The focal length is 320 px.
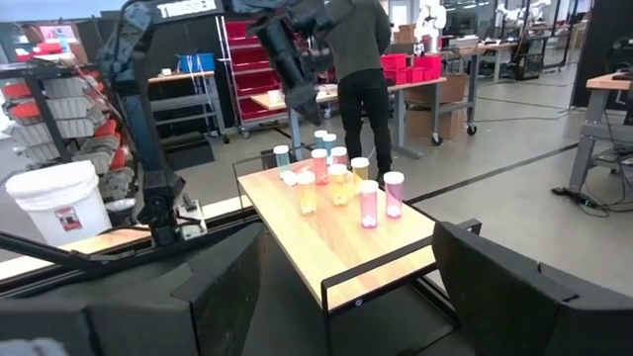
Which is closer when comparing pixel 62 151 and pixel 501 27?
pixel 62 151

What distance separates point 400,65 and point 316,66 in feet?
8.451

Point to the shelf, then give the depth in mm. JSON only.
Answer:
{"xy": [341, 237], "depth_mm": 416}

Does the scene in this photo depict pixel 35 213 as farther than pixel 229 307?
Yes

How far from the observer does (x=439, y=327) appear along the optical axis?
1.456 feet

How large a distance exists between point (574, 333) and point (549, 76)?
7.455 metres

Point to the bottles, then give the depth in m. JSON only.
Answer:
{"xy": [338, 183], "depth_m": 0.481}

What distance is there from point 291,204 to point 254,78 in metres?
4.102

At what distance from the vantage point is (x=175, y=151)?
3530 millimetres

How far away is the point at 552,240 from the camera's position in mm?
1890

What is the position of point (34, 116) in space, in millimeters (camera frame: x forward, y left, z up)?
(2063, 1855, 414)

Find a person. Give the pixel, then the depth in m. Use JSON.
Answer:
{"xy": [361, 73], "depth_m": 2.170}

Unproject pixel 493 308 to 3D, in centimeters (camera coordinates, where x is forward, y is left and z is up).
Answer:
(7.5, -4.1, -3.0)

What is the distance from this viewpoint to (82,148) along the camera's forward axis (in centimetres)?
239.6

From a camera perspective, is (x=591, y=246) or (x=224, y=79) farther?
(x=224, y=79)

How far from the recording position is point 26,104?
202.9 centimetres

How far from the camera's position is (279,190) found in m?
0.567

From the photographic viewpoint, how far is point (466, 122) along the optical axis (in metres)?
3.766

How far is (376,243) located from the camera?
1.304 ft

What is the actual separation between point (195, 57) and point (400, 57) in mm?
2502
